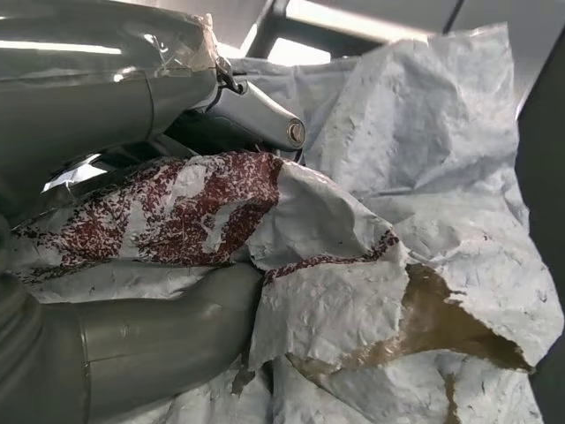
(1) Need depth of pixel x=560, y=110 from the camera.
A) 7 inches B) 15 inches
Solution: A)
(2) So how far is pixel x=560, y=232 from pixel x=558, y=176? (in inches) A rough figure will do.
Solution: 1 inch
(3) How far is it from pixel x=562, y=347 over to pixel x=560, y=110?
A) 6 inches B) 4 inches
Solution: B)
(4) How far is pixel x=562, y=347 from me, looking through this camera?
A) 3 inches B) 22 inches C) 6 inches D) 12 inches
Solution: C)
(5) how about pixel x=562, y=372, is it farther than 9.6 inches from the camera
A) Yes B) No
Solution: B)
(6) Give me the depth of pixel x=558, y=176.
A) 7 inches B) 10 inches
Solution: A)
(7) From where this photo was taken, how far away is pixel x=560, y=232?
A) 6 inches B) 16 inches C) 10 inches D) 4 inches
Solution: A)
